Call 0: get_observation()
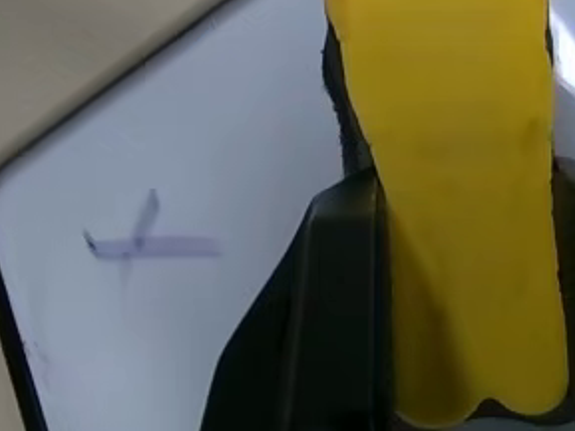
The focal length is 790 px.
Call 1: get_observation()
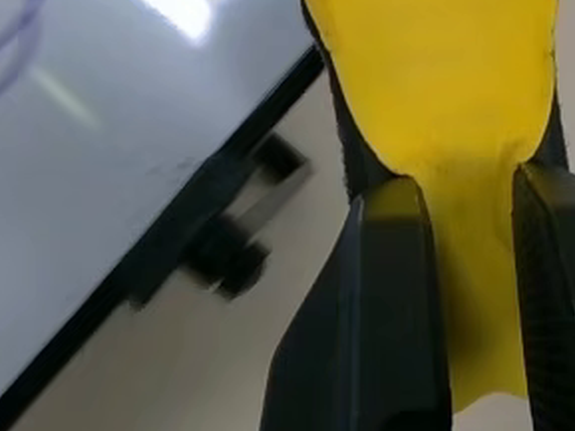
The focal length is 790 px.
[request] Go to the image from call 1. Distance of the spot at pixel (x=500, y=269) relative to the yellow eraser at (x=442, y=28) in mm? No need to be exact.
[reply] Close to 34 mm.
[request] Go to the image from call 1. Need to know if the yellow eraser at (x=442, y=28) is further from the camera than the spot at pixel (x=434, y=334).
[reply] yep
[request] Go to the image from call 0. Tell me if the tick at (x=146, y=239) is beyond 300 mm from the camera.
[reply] nope
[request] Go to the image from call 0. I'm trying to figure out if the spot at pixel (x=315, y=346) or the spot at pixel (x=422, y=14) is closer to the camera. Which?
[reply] That's the spot at pixel (x=315, y=346).
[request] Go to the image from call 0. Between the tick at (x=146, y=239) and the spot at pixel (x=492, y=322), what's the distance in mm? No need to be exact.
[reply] They're about 93 mm apart.
